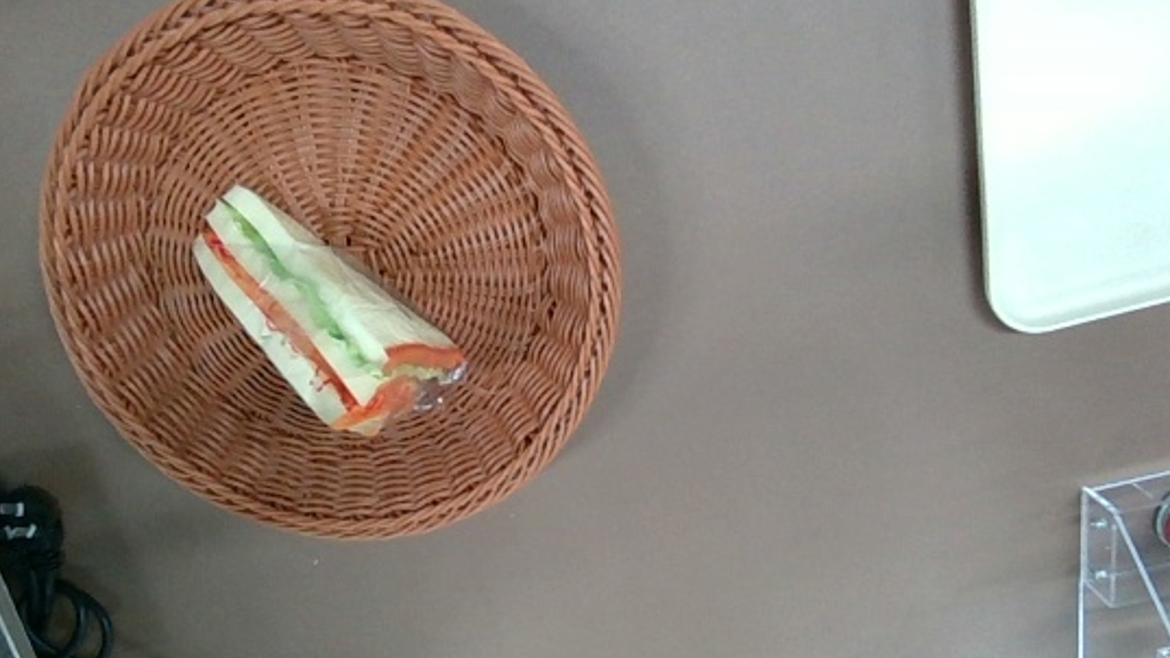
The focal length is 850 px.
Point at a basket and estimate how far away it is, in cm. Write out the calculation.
Position in the image: (473, 157)
Edges: (42, 254), (619, 254)
Span in pixels = 619 - 42 = 577 px
Physical span: about 29.4 cm
Distance = focal length * physical span / span in pixels = 850 * 29.4 / 577 = 43.3 cm
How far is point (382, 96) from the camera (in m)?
0.436
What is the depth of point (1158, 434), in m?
0.526
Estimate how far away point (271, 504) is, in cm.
48.1
